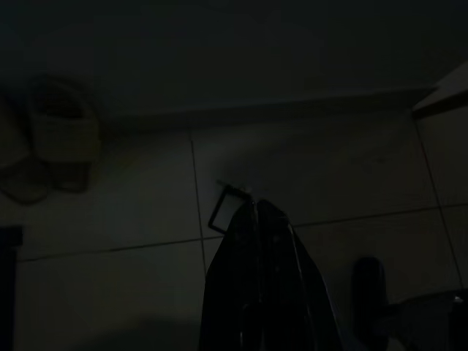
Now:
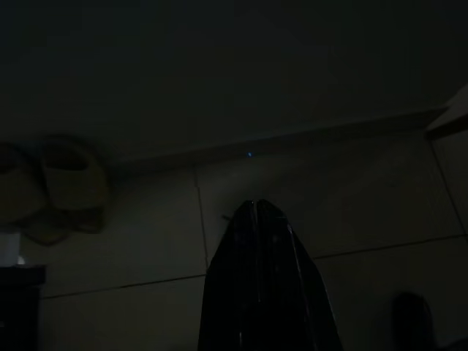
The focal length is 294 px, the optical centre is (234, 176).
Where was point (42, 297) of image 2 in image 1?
[18, 260]
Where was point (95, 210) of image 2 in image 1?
[83, 168]
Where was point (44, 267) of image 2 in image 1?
[21, 227]
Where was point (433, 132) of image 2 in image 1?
[419, 112]
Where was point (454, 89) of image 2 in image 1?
[448, 69]
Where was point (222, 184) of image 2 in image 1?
[217, 149]
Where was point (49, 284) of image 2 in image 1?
[26, 246]
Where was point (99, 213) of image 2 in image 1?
[87, 171]
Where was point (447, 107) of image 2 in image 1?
[436, 88]
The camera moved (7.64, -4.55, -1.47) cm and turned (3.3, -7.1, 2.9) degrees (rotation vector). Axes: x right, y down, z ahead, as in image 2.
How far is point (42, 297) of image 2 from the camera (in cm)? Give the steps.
Same point in image 1: (18, 260)
Lens distortion: small
Corrected for the turn = (18, 260) rotated by (-3.3, 7.1, -2.9) degrees = (71, 281)
Shift in x = 71 - 42 = 29 px
Pixels from centre = 71 - 234 = -163 px
Depth = (focal length * move right - pixels from centre * move ahead) / shift = (294 * 7.64 - (-163) * (-1.47)) / 29 = (2246.16 - 239.61) / 29 = 2006.55 / 29 = 69.2 cm
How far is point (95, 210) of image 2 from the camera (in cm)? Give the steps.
Same point in image 1: (83, 168)
Lens distortion: small
Corrected for the turn = (83, 168) rotated by (-3.3, 7.1, -2.9) degrees = (127, 191)
Shift in x = 127 - 95 = 32 px
Pixels from centre = 127 - 234 = -107 px
Depth = (focal length * move right - pixels from centre * move ahead) / shift = (294 * 7.64 - (-107) * (-1.47)) / 32 = (2246.16 - 157.29) / 32 = 2088.87 / 32 = 65.3 cm
